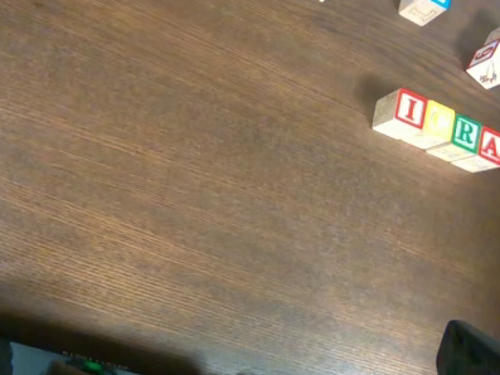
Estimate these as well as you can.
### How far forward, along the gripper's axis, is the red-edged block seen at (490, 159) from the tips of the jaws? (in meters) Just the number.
0.279

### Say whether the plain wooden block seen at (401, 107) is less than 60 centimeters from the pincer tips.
yes

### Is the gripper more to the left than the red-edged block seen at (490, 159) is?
yes

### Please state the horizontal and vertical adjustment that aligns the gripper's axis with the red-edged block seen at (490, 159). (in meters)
0.252 right and 0.048 down

